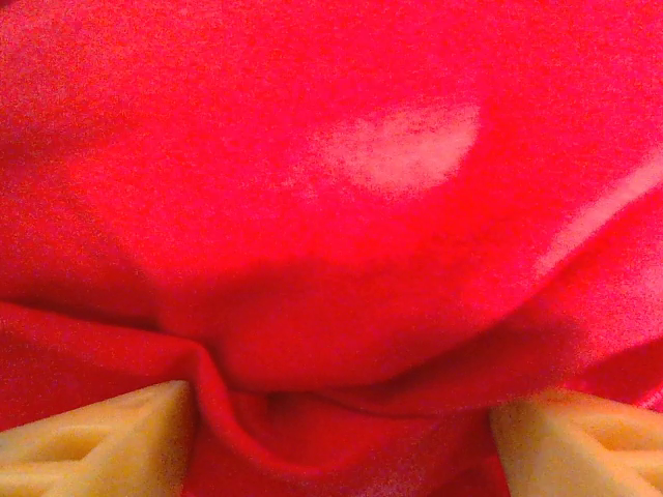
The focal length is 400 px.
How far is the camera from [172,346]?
0.08 metres

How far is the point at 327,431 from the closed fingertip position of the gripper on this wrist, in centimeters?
1.1

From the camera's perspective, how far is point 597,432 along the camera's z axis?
0.07 m

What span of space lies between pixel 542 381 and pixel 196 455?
0.250 ft

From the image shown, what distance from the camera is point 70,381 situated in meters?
0.09

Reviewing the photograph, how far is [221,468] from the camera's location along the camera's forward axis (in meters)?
0.09

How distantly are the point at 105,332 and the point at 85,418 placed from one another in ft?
0.06

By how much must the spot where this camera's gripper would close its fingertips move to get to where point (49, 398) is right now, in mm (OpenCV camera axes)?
(-67, -1, -3)

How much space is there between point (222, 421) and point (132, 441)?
0.02 m

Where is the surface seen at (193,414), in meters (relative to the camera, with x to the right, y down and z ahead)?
(-0.033, 0.038, 0.092)

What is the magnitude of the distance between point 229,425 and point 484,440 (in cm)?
5.9

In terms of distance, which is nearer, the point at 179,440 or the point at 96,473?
the point at 96,473

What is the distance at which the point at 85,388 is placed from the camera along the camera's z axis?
9.0cm

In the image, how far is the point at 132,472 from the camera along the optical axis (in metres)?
0.07

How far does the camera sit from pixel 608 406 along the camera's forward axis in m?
0.07

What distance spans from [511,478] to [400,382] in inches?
1.31

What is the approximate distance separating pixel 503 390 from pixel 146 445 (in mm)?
65

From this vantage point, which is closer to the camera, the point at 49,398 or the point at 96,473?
the point at 96,473

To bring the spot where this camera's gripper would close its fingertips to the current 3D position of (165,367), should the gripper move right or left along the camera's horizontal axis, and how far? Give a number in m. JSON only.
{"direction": "left", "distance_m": 0.037}

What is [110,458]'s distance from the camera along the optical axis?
0.202 ft

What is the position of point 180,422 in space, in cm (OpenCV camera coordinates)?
(-3.3, 3.7, 8.6)

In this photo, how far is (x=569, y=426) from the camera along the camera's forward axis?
67 mm

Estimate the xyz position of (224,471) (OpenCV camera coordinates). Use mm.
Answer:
(-25, 51, 91)
